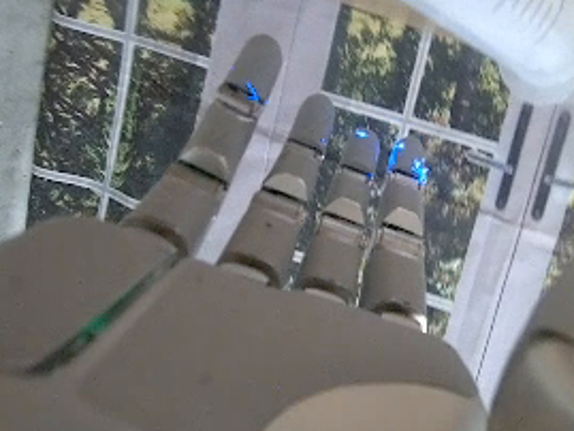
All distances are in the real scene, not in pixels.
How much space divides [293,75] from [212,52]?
0.372 ft

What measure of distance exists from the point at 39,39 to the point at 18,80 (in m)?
0.06

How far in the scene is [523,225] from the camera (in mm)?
540

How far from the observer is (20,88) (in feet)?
2.35

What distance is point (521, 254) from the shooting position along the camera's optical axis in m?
0.55

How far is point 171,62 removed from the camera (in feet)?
2.19

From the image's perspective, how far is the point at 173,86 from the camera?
26.53 inches

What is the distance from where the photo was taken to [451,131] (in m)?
0.55

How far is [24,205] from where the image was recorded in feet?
2.62

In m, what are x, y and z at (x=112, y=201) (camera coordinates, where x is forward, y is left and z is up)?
(0.744, 0.235, 0.021)

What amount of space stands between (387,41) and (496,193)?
0.22 metres

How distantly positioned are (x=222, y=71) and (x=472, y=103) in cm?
32.2

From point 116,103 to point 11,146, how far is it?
0.15 meters

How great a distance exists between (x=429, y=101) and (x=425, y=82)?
0.073 ft

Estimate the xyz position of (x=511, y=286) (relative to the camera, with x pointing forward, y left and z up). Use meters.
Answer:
(0.558, -0.281, -0.084)

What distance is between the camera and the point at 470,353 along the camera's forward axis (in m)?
0.59

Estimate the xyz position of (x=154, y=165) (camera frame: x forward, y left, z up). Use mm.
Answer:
(708, 172, 66)

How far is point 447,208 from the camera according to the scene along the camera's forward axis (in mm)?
570

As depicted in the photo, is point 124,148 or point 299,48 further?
point 124,148
